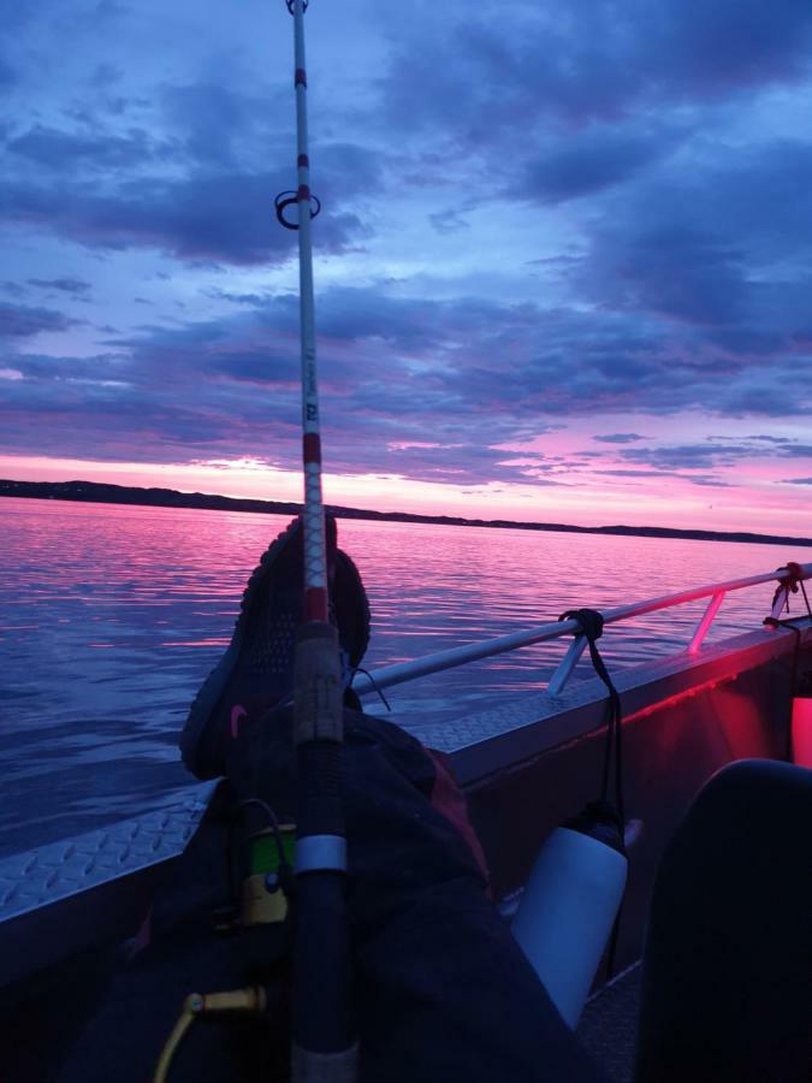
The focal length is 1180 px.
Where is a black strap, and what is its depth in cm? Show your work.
Pixel: (612, 743)
Endpoints: (594, 609), (612, 974)
Span in pixels = √((612 − 594)² + (974 − 609)²) = 365 px
Physical span ≈ 48.3 cm
Depth = focal length × physical span / span in pixels = 1180 × 48.3 / 365 = 156.1 cm
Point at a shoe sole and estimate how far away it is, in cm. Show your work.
Pixel: (229, 658)
Endpoints: (185, 764), (296, 519)
Span in pixels = √((296 − 185)² + (764 − 519)²) = 269 px
Physical span ≈ 26.0 cm
Depth = focal length × physical span / span in pixels = 1180 × 26.0 / 269 = 114.1 cm
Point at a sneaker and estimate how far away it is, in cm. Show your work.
Pixel: (272, 645)
Endpoints: (188, 765), (335, 520)
Span in pixels = √((335 − 188)² + (765 − 520)²) = 286 px
Physical span ≈ 29.0 cm
Depth = focal length × physical span / span in pixels = 1180 × 29.0 / 286 = 119.7 cm
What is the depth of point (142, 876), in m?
1.020
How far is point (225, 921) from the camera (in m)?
0.882
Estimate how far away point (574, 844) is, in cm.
124.0
